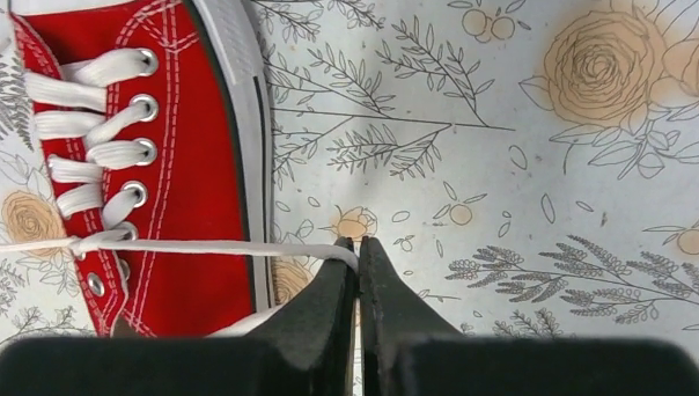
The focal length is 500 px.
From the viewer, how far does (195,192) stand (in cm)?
19.3

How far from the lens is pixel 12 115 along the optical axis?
25.4 cm

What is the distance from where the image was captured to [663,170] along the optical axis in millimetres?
183

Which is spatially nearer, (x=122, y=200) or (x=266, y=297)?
(x=122, y=200)

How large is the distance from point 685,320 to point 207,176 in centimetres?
20.1

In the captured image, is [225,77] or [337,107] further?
[337,107]

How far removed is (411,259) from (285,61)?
0.333ft

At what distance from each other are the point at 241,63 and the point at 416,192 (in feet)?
0.29

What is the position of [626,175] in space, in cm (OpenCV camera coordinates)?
(10.6, -0.9, 18.7)

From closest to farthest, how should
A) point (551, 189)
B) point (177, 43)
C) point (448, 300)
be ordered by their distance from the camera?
point (177, 43) < point (551, 189) < point (448, 300)

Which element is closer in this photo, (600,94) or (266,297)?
(600,94)

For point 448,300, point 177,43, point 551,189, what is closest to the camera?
point 177,43

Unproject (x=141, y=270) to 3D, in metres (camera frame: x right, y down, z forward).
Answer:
(-0.079, 0.027, 0.193)

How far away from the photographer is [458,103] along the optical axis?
0.637 feet

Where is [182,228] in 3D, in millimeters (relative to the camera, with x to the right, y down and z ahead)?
(-65, 12, 195)

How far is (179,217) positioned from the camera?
0.19 meters

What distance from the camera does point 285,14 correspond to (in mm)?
200

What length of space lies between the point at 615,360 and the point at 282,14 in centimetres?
19.2

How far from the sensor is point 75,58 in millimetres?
177

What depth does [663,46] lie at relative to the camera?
16.9cm

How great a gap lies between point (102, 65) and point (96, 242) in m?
0.06

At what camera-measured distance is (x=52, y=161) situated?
0.604 ft

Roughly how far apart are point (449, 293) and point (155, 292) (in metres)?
0.12
